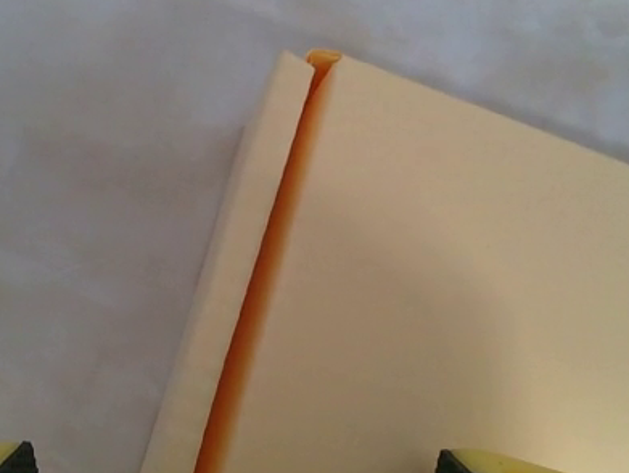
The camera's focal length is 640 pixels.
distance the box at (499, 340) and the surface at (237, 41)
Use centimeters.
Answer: 8.1 cm
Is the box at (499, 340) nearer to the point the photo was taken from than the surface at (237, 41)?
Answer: yep
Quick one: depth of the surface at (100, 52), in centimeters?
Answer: 12.7 cm
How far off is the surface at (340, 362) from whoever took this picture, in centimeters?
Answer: 10.4 cm
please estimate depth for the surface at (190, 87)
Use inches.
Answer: 5.2 in
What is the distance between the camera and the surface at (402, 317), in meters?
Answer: 0.107 m
